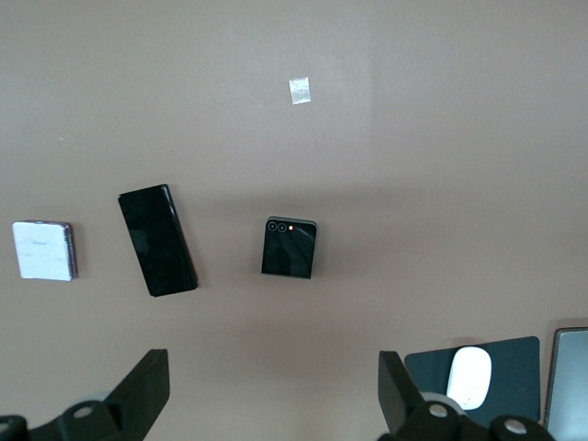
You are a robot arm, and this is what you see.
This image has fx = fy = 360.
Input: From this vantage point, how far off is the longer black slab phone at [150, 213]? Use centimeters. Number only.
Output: 49.9
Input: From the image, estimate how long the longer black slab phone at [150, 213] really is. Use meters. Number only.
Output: 0.157
